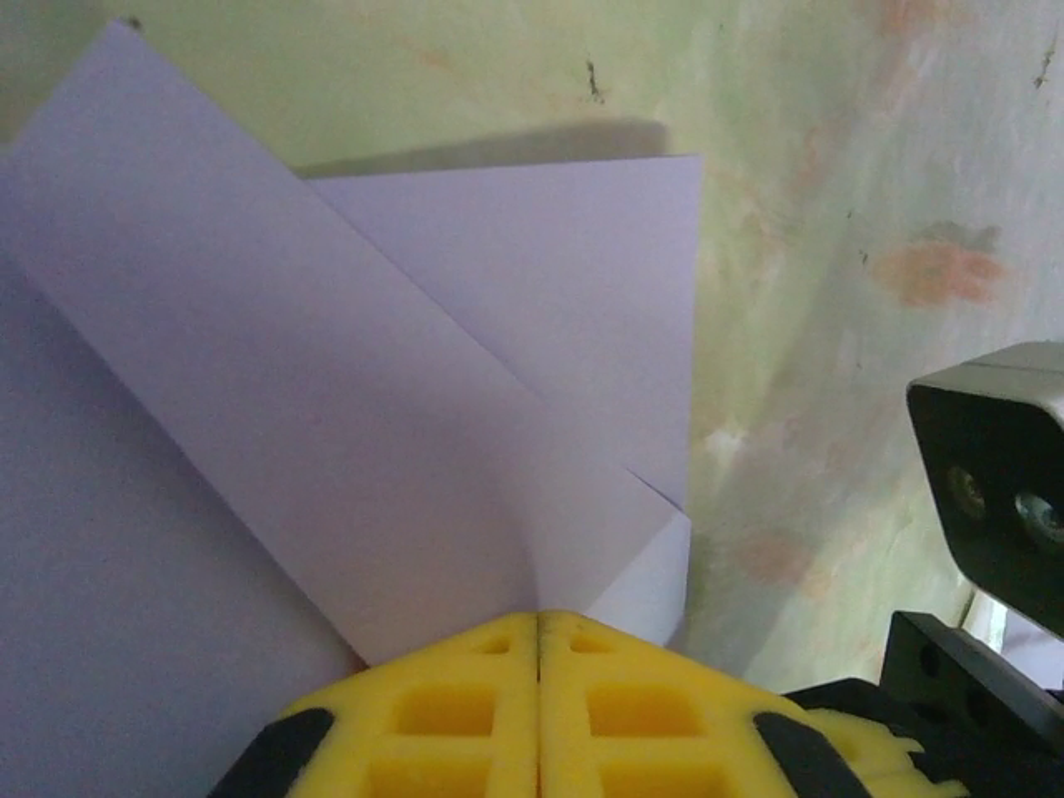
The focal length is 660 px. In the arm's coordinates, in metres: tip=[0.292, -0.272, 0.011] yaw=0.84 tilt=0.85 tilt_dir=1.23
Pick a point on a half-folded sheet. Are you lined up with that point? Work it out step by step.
Half-folded sheet: pixel (416, 414)
Going straight down, the gripper lands at: (539, 602)
Error right in the picture ~ -0.020 m
Error up in the picture ~ 0.032 m
Picture right, in the arm's axes = (cos(yaw), sin(yaw)) = (cos(0.84), sin(0.84)) = (0.667, 0.745)
Picture up, in the arm's axes = (-sin(yaw), cos(yaw)) = (-0.745, 0.667)
Move = error right * picture right + error up * picture up = -0.020 * (0.667, 0.745) + 0.032 * (-0.745, 0.667) = (-0.037, 0.006) m
Target = tip + move = (0.292, -0.272) + (-0.037, 0.006) = (0.255, -0.266) m
Distance to move = sqrt((-0.037)**2 + 0.006**2) = 0.037 m
Lined up (within 0.02 m)? 0.037 >= 0.02, so no
